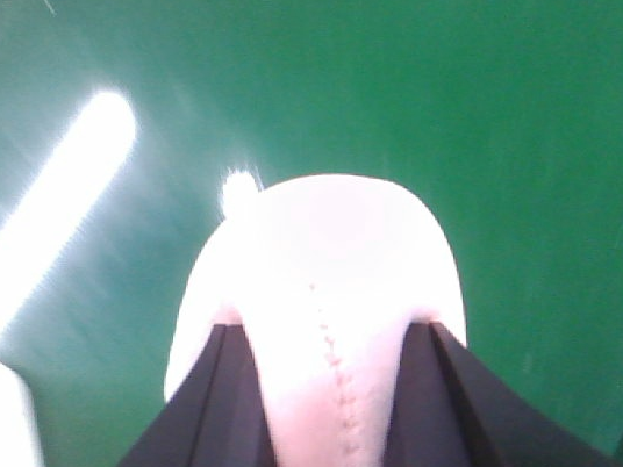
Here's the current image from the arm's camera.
Operator: Tell me the distance from the viewpoint to the surface at 284,191. Use m.
Robot: 0.111
Operator: Identify the one closer to the camera: the surface at 209,300 or the surface at 337,76.
Robot: surface at 209,300
Operator: What's the camera depth reading for the pinkish ball near 328,243, in m?
Robot: 0.103
